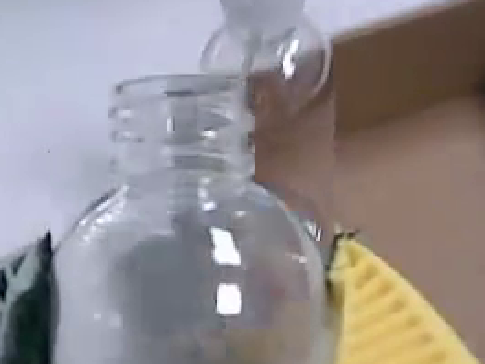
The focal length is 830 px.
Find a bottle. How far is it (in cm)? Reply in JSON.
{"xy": [193, 348], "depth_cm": 11.1}
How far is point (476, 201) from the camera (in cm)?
34.4
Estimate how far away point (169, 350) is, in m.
0.11
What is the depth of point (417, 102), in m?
0.37
